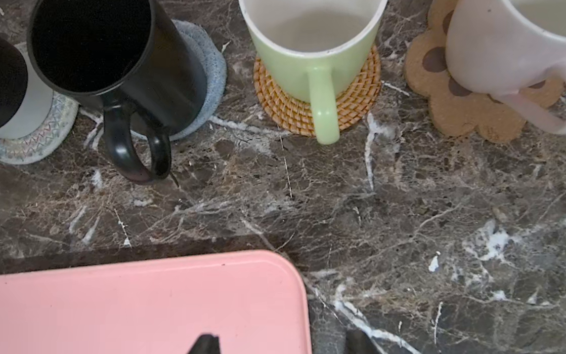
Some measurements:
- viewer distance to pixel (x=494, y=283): 0.255 m
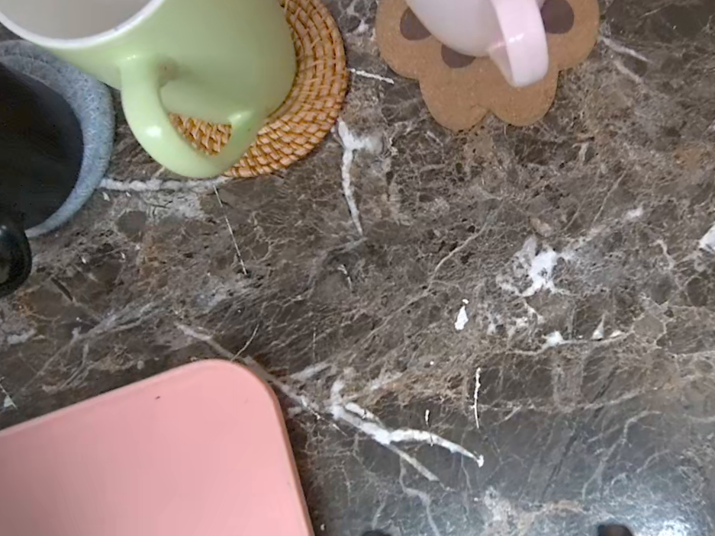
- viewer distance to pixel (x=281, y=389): 0.286 m
